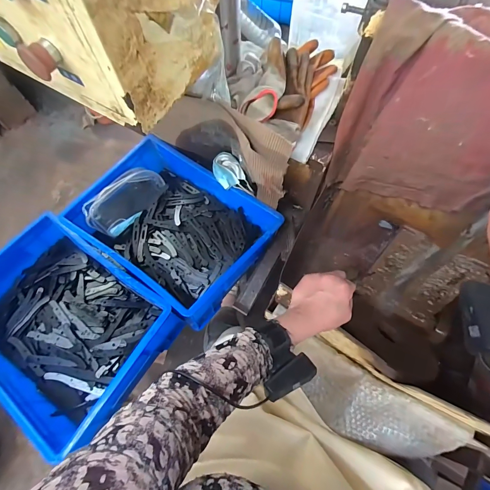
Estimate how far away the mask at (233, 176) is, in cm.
65.9
